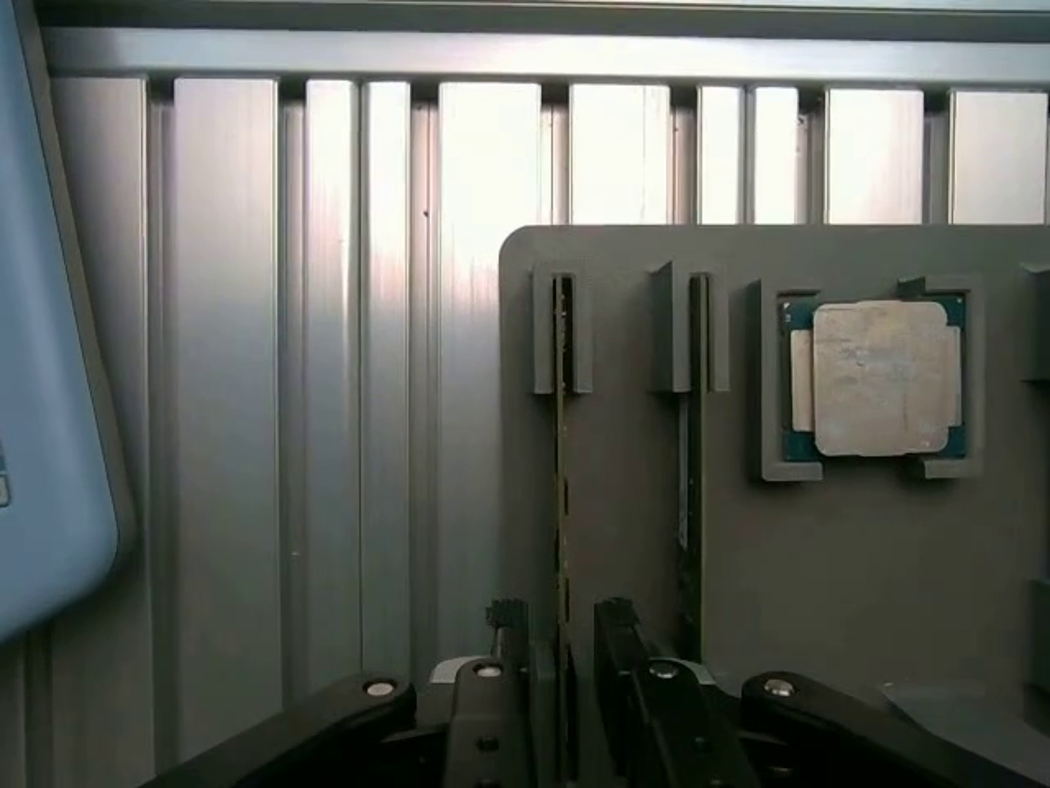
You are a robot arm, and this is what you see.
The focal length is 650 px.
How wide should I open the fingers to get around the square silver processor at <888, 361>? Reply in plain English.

Side to side, the width of the square silver processor at <888, 361> is about 4.3 cm.

